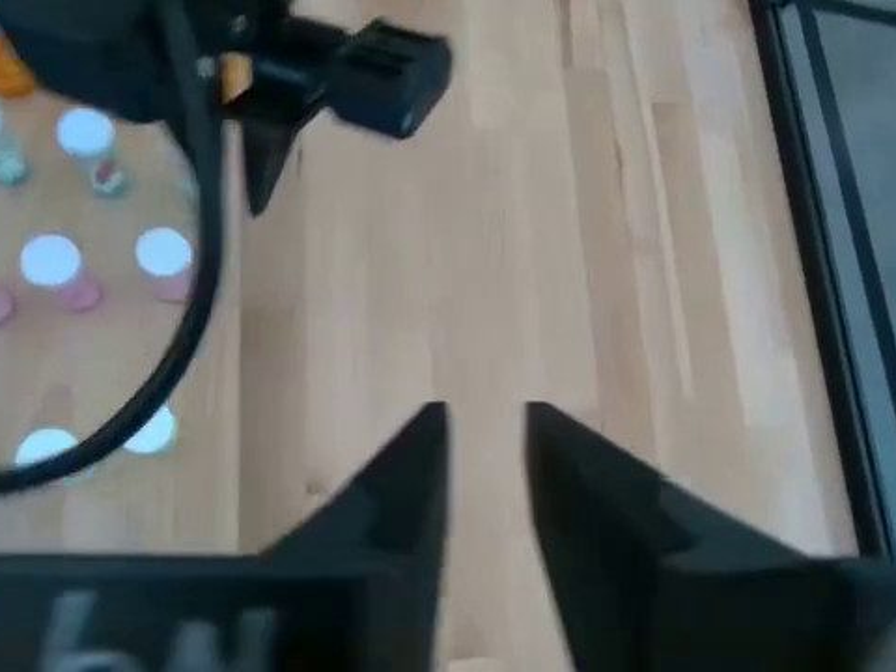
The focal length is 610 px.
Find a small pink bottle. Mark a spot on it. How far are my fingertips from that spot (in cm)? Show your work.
Where the fingertips would meet: at (483, 435), depth ≈ 10.9 cm
Small pink bottle: at (55, 271), depth ≈ 30.2 cm
Forward = object depth - fingertip depth = 30.2 - 10.9 = 19.3 cm
Right of the fingertips ≈ -19.7 cm
Down from the fingertips ≈ -4.9 cm
Straight-line distance = √(forward² + right² + down²) = √(19.3² + (-19.7)² + (-4.9)²) = 28.0 cm
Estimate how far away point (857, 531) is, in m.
0.53
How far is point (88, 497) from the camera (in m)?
0.34
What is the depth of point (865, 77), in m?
2.10
